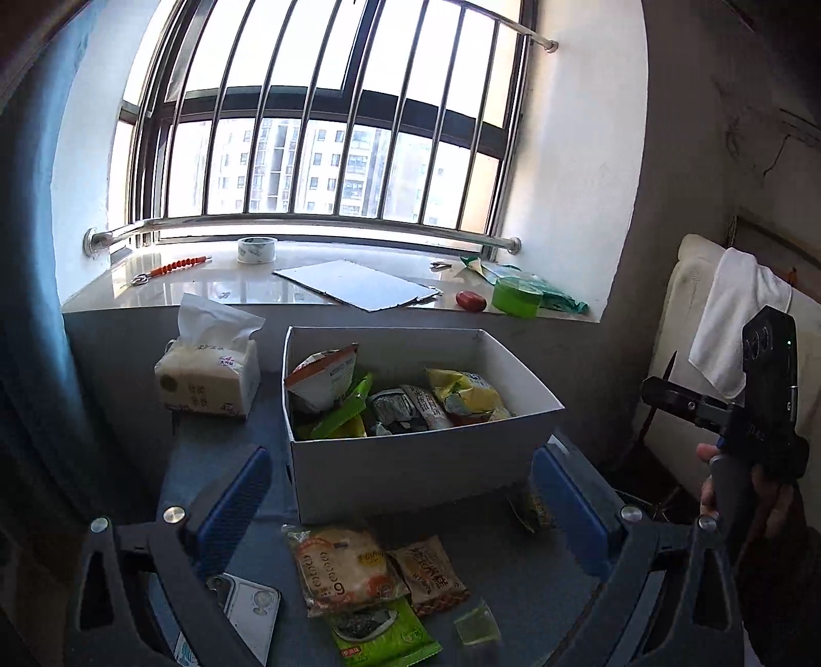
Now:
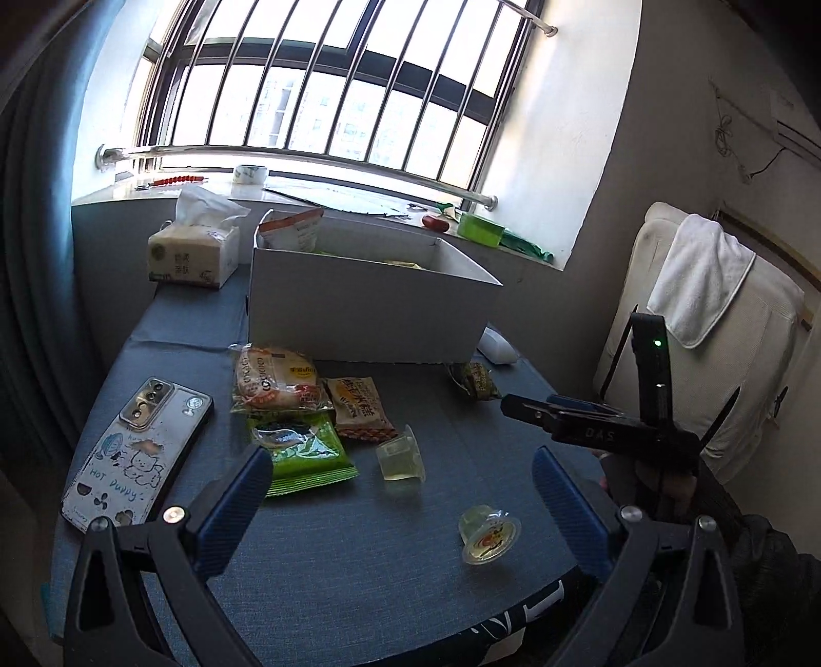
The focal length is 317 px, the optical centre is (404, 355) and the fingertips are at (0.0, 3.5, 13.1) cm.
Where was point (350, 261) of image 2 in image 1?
[399, 437]
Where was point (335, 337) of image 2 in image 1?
[393, 498]
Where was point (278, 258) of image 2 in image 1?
[320, 447]
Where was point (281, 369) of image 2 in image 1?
[349, 561]
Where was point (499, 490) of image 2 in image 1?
[563, 622]
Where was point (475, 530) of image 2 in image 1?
out of view
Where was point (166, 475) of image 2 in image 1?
out of view
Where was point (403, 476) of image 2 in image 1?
[480, 640]
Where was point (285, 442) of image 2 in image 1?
[368, 635]
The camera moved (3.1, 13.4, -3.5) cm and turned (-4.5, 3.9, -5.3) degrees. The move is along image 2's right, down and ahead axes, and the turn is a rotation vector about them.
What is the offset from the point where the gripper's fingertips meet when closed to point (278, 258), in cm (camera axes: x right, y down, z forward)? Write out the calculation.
Match in image 1: (320, 447)
Lens distortion: too large to triangulate
Depth by eye ≈ 25.9 cm
Right of the camera ≈ -11.4 cm
Down from the camera ≈ -8.8 cm
Offset = (right, down, depth) - fingertips = (-11.4, -8.8, 25.9) - (0.0, 3.5, 13.1) = (-11.4, -12.3, 12.8) cm
Between the fingers? no
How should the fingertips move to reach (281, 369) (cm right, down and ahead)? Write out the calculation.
Match in image 1: (349, 561)
Lens distortion: too large to triangulate
Depth by eye ≈ 25.8 cm
Right of the camera ≈ -10.6 cm
Down from the camera ≈ 1.2 cm
Offset = (right, down, depth) - fingertips = (-10.6, 1.2, 25.8) - (0.0, 3.5, 13.1) = (-10.6, -2.3, 12.7) cm
Between the fingers? no
